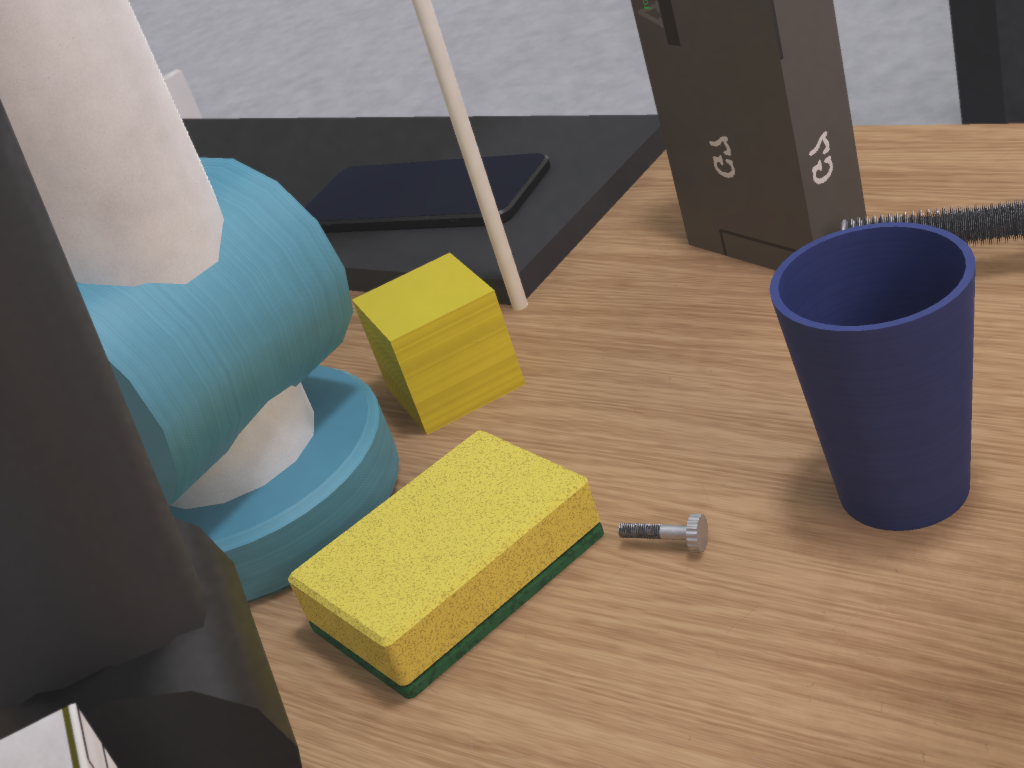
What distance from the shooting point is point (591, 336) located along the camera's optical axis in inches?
25.97

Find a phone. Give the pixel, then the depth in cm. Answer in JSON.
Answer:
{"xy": [423, 194], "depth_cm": 79.3}

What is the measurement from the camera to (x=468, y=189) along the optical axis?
0.781 metres

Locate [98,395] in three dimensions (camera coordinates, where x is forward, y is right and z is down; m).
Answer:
(0.283, -0.086, 0.002)

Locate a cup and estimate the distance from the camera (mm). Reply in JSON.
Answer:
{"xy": [886, 371], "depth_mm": 444}

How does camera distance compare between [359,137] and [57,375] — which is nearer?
[57,375]

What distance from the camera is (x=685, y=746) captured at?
1.443 ft

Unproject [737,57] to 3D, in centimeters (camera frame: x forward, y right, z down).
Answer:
(59.9, 9.9, -14.4)

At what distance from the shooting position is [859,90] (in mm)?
2840

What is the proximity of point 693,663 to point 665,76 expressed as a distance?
0.984ft

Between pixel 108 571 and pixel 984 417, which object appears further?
pixel 984 417

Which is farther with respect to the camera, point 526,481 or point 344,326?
point 344,326

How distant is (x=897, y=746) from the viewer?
41.7 cm

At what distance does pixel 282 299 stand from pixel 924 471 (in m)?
0.255

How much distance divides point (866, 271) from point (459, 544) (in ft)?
0.589

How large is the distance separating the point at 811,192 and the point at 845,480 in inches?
6.93

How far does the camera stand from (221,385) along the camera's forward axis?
1.717ft

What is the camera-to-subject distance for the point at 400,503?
53.9 centimetres

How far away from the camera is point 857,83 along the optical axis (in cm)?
287.0
